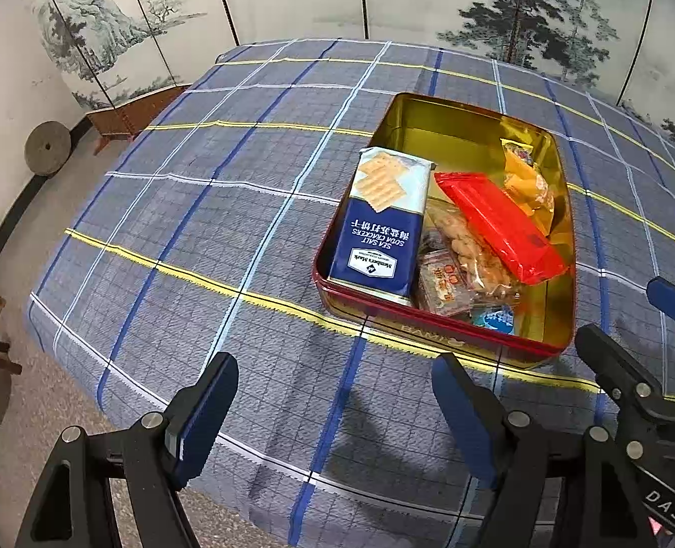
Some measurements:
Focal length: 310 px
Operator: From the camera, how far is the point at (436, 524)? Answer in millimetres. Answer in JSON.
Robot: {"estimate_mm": 145}
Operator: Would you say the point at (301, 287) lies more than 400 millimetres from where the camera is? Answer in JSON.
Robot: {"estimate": false}
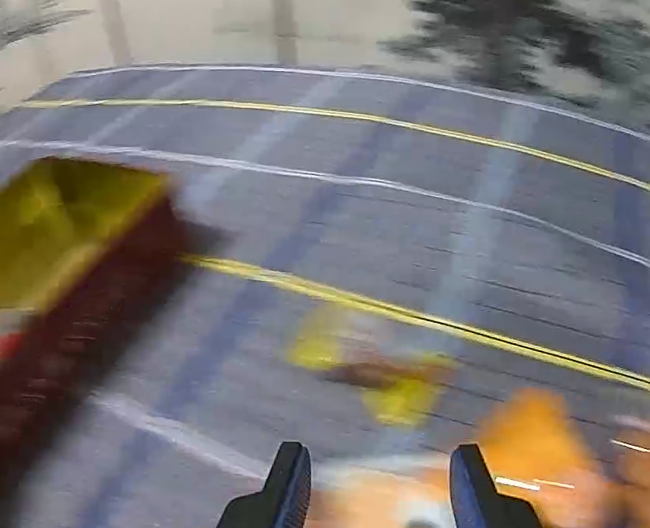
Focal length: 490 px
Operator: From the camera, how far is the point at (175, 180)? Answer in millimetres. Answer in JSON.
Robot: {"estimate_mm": 386}
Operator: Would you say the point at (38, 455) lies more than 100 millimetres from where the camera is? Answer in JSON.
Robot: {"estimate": true}
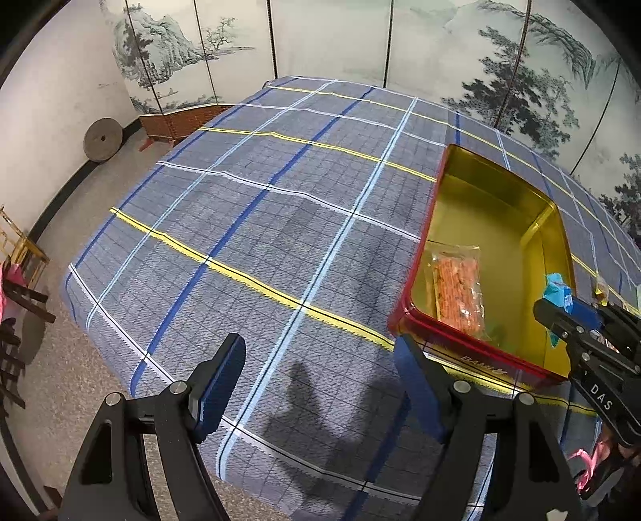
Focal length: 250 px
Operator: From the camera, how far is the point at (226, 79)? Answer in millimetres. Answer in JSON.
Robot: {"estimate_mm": 967}
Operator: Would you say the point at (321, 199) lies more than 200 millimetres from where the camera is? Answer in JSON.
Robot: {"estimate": true}
